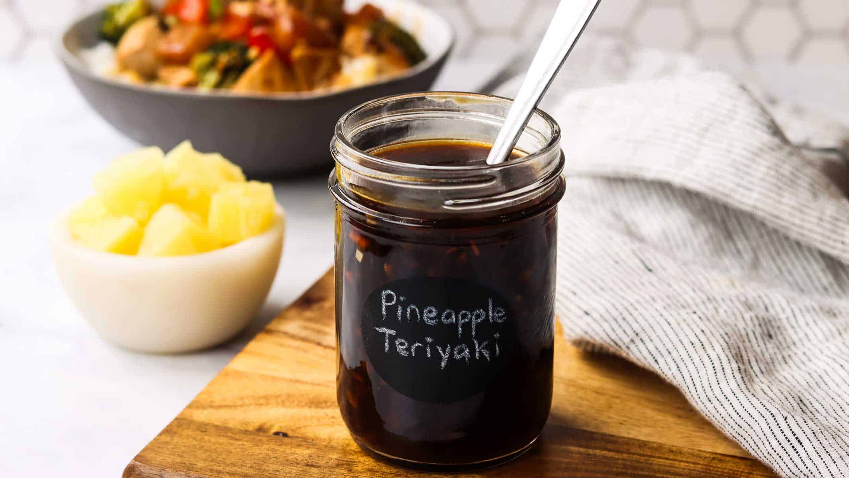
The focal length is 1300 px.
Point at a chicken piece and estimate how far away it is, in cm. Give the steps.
Position in the image: (266, 75)
Opposite edges: (233, 83), (291, 73)
Size in the image = √((291 - 233)² + (83 - 73)²) = 59 px
True size ≈ 2.8 cm
Distance = focal length · true size / size in the image = 1300 · 2.8 / 59 = 61.7 cm
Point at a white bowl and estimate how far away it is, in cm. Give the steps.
Position in the image: (168, 289)
Opposite edges: (66, 291), (270, 288)
Size in the image = √((270 - 66)² + (291 - 288)²) = 204 px
True size ≈ 7.7 cm
Distance = focal length · true size / size in the image = 1300 · 7.7 / 204 = 49.1 cm
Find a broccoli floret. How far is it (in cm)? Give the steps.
Position in the image: (221, 65)
Opposite edges: (197, 75), (247, 51)
Size in the image = √((247 - 197)² + (75 - 51)²) = 55 px
True size ≈ 2.8 cm
Distance = focal length · true size / size in the image = 1300 · 2.8 / 55 = 66.2 cm
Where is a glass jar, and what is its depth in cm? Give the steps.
Position in the image: (444, 283)
Opposite edges: (442, 93), (447, 467)
Size in the image = √((447 - 442)² + (467 - 93)²) = 374 px
True size ≈ 11.7 cm
Distance = focal length · true size / size in the image = 1300 · 11.7 / 374 = 40.7 cm
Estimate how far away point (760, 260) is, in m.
0.528
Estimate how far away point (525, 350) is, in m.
0.415
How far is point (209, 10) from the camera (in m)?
0.692
